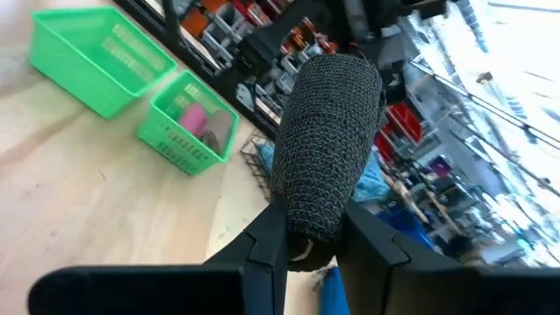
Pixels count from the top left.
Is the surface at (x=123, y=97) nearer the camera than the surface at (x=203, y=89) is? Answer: Yes.
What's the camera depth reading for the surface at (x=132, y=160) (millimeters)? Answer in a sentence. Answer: Looking through the camera, the surface at (x=132, y=160) is about 310 mm away.
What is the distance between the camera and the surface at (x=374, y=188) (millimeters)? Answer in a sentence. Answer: The z-distance from the camera to the surface at (x=374, y=188) is 571 mm.
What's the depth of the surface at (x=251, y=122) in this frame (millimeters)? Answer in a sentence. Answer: The surface at (x=251, y=122) sits 644 mm from the camera.
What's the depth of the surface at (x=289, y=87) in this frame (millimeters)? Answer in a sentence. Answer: The scene depth at the surface at (x=289, y=87) is 2112 mm.
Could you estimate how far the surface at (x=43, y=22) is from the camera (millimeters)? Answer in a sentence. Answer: Relative to the camera, the surface at (x=43, y=22) sits at a depth of 266 mm.
